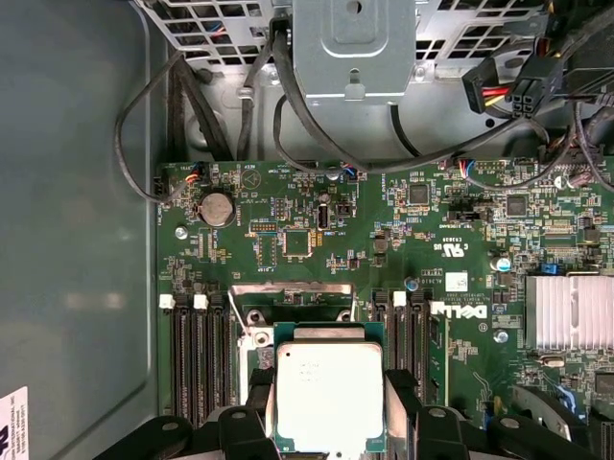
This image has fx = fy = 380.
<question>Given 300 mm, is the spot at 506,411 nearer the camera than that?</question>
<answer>Yep.</answer>
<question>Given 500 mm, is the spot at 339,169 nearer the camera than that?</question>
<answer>Yep.</answer>
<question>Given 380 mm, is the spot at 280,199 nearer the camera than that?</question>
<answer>Yep.</answer>
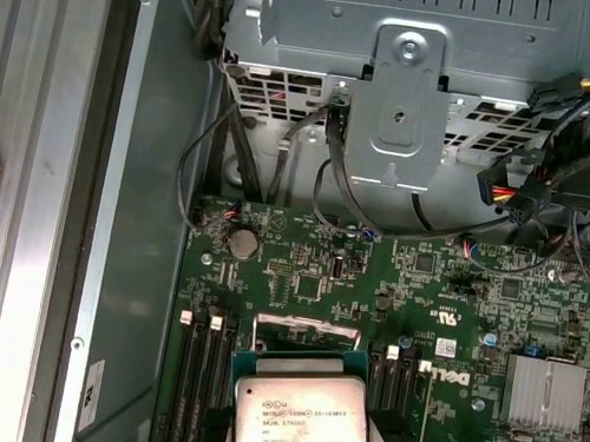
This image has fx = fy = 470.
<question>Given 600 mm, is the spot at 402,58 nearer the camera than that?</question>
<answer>Yep.</answer>
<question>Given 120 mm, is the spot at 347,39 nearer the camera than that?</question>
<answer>Nope.</answer>
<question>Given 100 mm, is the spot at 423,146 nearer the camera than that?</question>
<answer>Nope.</answer>
